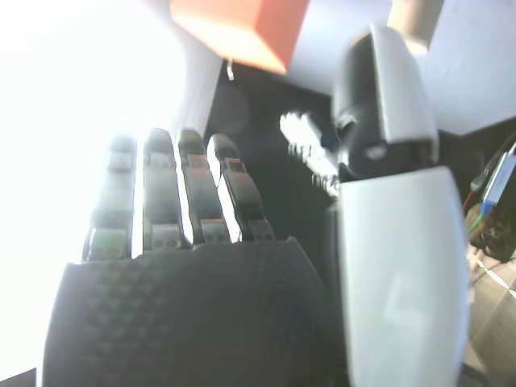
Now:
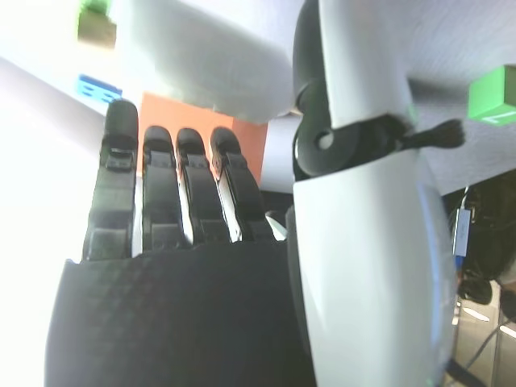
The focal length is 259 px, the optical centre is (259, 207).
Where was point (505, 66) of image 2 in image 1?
out of view
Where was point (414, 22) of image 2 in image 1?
out of view
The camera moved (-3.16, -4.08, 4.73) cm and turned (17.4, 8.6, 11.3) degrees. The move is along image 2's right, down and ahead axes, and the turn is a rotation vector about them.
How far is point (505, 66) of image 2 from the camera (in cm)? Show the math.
Same point in image 1: out of view, so can't triangulate
Depth ~ 17.9 cm
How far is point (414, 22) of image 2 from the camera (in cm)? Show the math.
Same point in image 1: out of view, so can't triangulate
Depth ~ 15.6 cm
